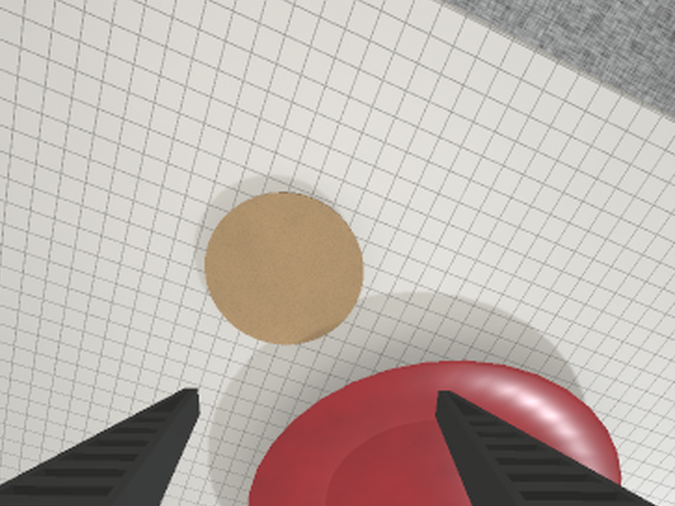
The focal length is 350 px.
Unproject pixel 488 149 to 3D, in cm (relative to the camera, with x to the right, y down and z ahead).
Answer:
(7.3, -4.9, 18.1)

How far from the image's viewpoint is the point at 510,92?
17.6 centimetres

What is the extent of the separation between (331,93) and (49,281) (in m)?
0.179

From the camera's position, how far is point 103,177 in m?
0.172

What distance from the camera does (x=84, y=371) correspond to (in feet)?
0.642

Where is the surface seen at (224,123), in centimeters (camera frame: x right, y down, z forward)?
(-5.5, -6.0, 17.0)

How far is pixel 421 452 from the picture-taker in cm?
21.9

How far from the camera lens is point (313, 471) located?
0.694 feet

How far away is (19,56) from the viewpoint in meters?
0.159

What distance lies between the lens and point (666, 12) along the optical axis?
2.877 ft

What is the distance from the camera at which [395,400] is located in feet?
0.652

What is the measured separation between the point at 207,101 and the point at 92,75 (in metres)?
0.052

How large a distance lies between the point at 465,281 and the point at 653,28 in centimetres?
107.2
